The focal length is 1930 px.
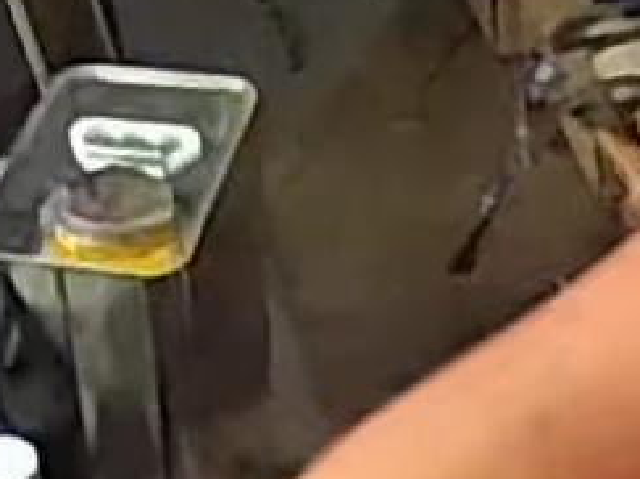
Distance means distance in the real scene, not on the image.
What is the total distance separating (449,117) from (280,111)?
0.19m

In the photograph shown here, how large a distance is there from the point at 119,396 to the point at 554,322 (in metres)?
0.62

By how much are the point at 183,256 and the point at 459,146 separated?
1.422 feet

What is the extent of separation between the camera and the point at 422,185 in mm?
1212

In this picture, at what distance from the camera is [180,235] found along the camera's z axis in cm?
86.1

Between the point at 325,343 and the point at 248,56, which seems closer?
the point at 325,343

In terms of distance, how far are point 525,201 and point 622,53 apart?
0.10m

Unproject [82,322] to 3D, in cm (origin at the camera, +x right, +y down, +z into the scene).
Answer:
(-11.1, 3.9, 90.6)

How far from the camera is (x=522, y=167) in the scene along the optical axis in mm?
1100

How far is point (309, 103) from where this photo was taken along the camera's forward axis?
1.41 m

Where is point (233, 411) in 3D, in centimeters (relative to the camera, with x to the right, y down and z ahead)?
(-5.0, 9.8, 110.5)

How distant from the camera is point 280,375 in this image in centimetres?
111.3

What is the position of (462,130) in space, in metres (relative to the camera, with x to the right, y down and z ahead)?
(0.092, -0.071, 1.275)

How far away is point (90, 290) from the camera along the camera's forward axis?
888 millimetres

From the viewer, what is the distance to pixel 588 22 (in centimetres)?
109.1

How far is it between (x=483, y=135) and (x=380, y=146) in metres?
0.08

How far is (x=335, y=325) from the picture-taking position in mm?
1130

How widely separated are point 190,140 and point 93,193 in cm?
6.3

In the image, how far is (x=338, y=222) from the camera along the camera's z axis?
116.6 centimetres

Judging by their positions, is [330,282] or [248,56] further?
[248,56]
